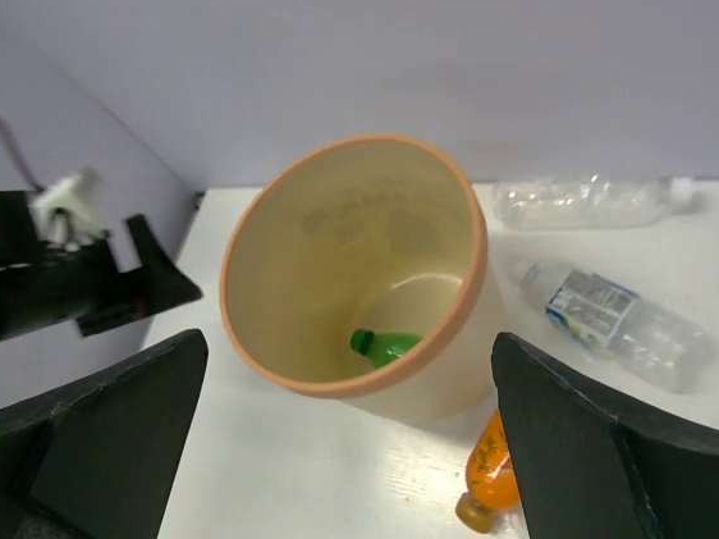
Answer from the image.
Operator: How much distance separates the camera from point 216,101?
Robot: 69.0 centimetres
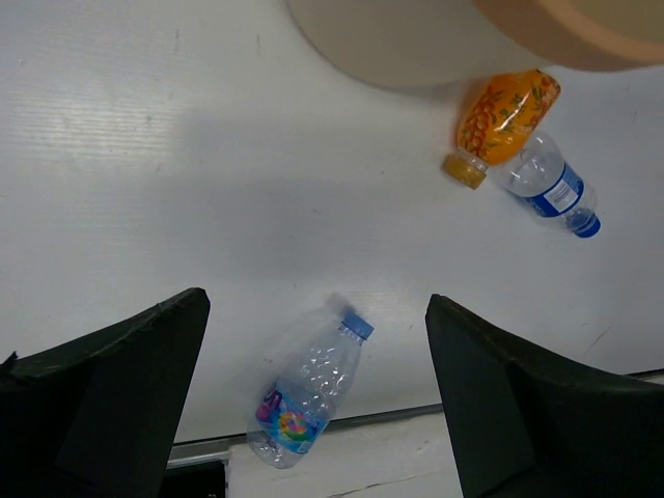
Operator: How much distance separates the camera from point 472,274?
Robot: 47.1 centimetres
